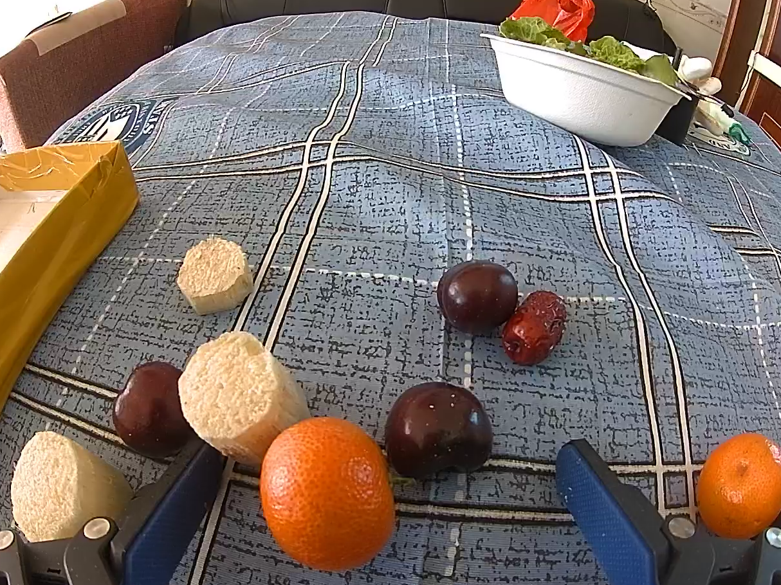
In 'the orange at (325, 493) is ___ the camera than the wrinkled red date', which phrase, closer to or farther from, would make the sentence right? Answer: Closer to.
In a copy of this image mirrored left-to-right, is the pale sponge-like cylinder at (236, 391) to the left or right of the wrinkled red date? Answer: Right.
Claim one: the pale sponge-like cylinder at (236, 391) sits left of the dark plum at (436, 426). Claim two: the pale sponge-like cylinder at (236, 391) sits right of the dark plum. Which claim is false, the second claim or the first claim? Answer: The second claim.
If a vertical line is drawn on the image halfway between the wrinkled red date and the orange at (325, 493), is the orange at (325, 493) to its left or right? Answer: Left.
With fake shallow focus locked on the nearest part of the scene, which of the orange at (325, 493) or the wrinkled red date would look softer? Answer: The wrinkled red date.
